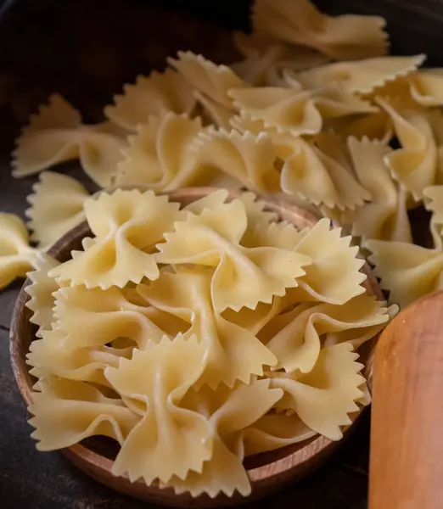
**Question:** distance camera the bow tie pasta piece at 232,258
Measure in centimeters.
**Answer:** 32.2 cm

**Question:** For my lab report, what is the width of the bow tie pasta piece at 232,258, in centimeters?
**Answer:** 3.0 cm

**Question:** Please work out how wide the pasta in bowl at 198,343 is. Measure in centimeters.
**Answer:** 10.4 cm

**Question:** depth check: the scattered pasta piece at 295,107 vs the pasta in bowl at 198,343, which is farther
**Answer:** the scattered pasta piece

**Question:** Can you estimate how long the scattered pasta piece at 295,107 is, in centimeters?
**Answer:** 4.5 cm

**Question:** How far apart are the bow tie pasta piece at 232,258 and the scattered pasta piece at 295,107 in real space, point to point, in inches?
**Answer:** 2.7 in

